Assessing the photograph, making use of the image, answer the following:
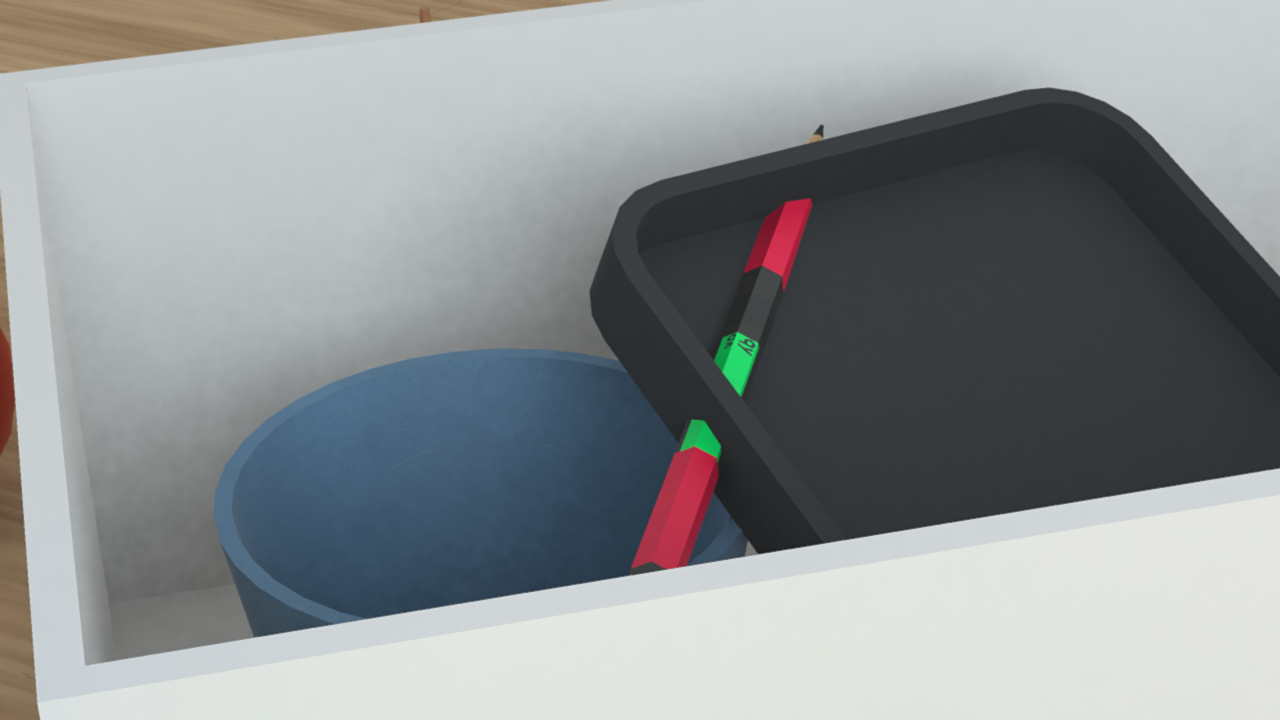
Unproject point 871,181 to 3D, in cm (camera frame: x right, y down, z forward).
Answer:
(4.2, -3.3, 47.1)

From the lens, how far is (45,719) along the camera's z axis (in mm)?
313

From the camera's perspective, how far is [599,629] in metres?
0.326

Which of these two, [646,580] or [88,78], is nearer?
[646,580]

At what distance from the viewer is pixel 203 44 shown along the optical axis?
805 millimetres

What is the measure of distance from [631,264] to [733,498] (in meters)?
0.043

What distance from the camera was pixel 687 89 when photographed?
0.510m

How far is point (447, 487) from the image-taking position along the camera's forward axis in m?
0.471

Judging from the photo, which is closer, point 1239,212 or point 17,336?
point 17,336

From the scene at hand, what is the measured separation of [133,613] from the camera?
531 mm

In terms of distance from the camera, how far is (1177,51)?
1.750 feet

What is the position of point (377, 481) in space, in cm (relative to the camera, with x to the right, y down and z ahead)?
(-4.7, 2.2, 46.4)

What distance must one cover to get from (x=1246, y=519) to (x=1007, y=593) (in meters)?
0.034

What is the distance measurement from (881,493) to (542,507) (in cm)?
7.7

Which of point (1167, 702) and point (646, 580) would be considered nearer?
point (646, 580)

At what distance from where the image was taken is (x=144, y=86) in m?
0.483

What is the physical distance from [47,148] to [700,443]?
0.151 meters

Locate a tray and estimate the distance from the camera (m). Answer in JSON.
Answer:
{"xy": [954, 322], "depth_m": 0.455}
